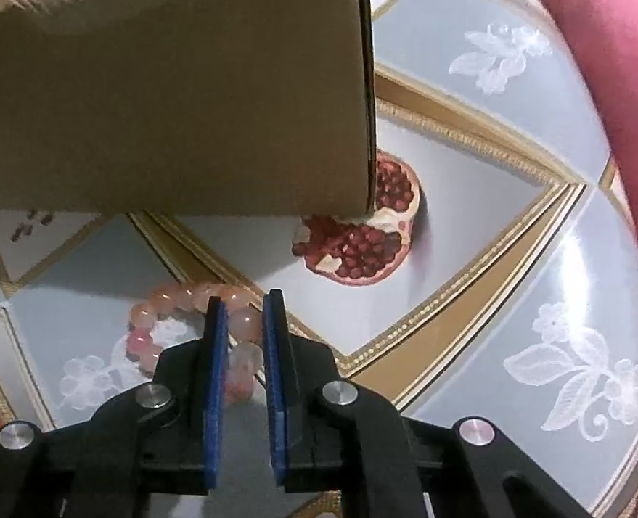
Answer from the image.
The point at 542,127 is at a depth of 0.162 m.
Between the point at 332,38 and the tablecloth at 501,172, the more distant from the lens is the tablecloth at 501,172.
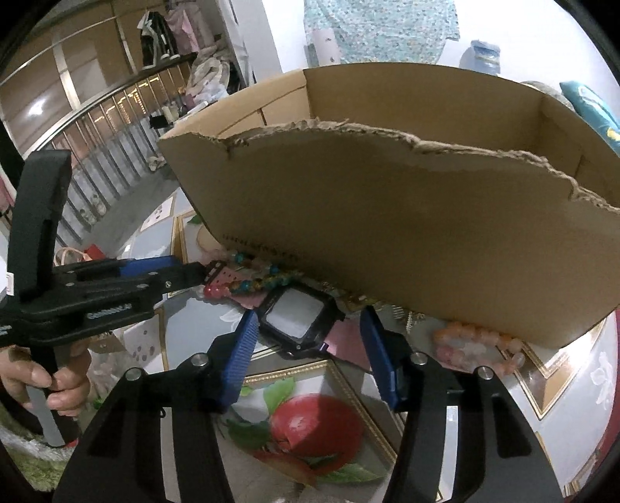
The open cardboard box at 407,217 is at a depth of 0.087 m.
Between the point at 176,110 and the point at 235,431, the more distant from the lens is the point at 176,110.
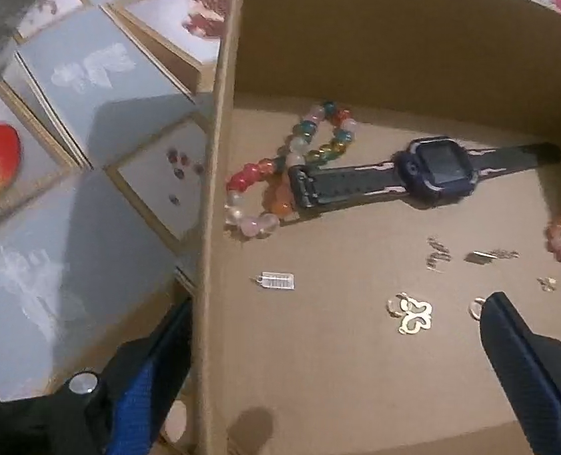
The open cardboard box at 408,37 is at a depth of 0.205 m.
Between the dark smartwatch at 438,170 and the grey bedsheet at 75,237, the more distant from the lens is the dark smartwatch.
